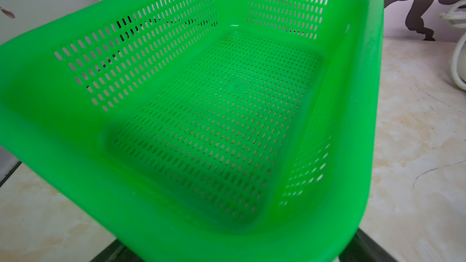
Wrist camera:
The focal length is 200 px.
Prompt: Is the robot's tool lined up with the green basket @ column 187, row 103, allowing 4cm of error? (Y/N)
Response: N.

Prompt: Could you estimate how far the green basket @ column 187, row 103 is from the camera?
Response: ~23.8cm.

